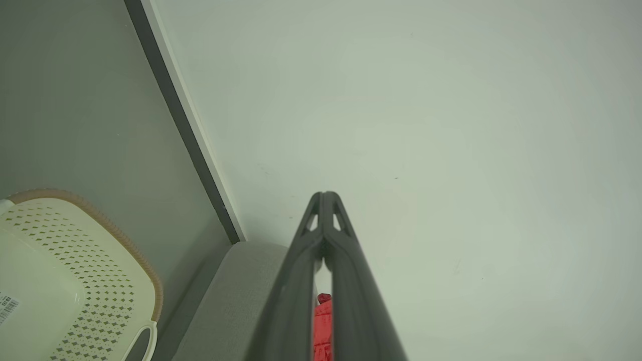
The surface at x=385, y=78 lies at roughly 559 millimetres from the camera.
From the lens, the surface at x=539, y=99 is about 541 millimetres away.
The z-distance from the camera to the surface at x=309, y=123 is 623 millimetres.
